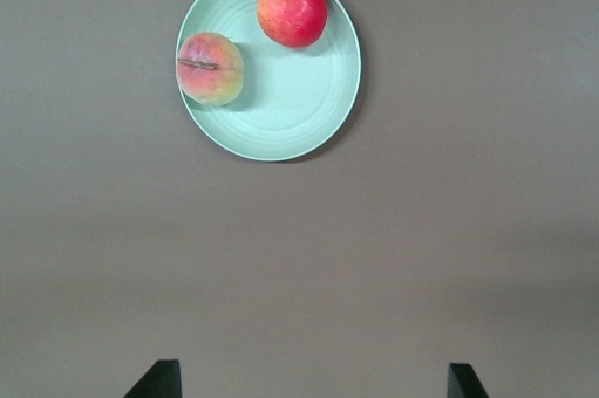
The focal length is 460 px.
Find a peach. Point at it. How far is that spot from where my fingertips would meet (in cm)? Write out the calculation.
Where the fingertips would meet: at (318, 372), depth ≈ 16.4 cm
Peach: at (209, 60), depth ≈ 50.9 cm
Forward = object depth - fingertip depth = 50.9 - 16.4 = 34.5 cm
Right of the fingertips ≈ -14.6 cm
Down from the fingertips ≈ -22.6 cm
Straight-line distance = sqrt(forward^2 + right^2 + down^2) = sqrt(34.5^2 + (-14.6)^2 + (-22.6)^2) = 43.8 cm
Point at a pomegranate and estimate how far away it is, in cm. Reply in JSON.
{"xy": [292, 4], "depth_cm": 47.8}
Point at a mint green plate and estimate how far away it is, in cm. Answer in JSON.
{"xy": [297, 97], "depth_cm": 56.6}
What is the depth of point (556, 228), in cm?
56.8
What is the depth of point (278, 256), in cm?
61.5
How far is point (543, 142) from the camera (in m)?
0.55
